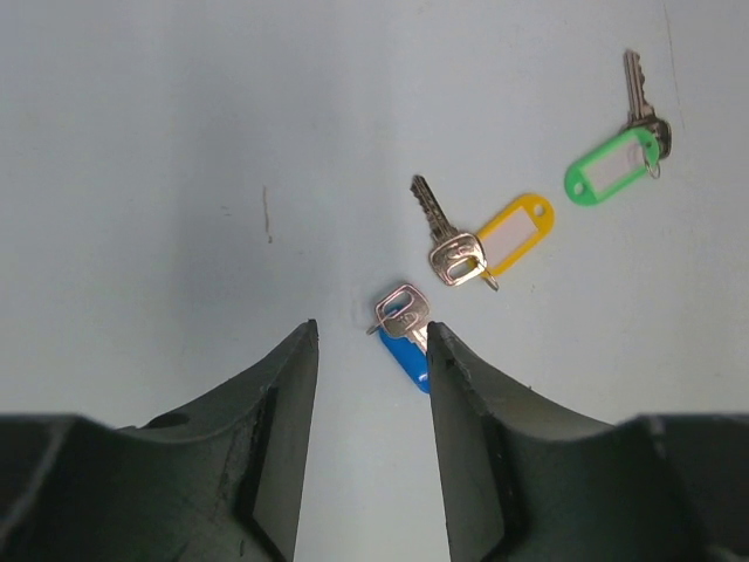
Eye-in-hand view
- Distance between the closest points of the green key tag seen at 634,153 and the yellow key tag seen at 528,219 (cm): 0.9 centimeters
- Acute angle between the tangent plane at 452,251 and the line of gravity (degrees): 87 degrees
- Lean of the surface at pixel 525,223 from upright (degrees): 89 degrees
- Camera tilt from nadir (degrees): 7 degrees
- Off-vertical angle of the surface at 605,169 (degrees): 88 degrees
